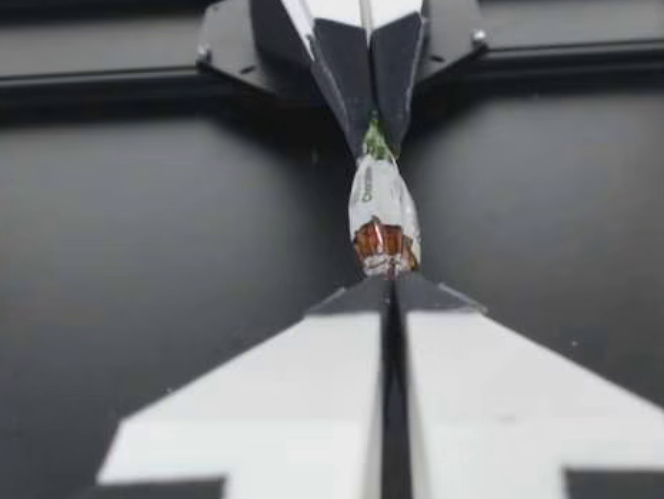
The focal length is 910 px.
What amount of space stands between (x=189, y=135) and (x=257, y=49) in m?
0.08

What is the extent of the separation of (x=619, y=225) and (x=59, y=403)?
11.64 inches

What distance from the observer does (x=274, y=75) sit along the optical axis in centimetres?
60.3

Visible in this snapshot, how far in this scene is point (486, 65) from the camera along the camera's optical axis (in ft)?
2.01

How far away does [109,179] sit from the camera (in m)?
0.56

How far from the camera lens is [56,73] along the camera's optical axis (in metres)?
0.64

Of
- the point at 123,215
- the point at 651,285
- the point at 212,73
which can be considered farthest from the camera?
the point at 212,73

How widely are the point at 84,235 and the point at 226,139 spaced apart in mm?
114

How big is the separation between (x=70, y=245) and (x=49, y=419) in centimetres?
12.6

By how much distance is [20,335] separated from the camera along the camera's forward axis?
1.510 ft

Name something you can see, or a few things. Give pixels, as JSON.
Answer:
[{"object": "candy", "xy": [381, 200]}]

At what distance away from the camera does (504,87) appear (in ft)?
1.98

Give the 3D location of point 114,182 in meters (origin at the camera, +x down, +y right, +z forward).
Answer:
(-0.040, -0.129, 0.557)

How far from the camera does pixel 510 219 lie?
494 mm

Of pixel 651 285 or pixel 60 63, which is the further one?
pixel 60 63

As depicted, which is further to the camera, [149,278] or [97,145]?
[97,145]

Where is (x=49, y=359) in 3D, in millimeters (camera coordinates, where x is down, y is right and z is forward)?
(52, -134, 445)

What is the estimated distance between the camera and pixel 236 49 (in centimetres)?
63.0
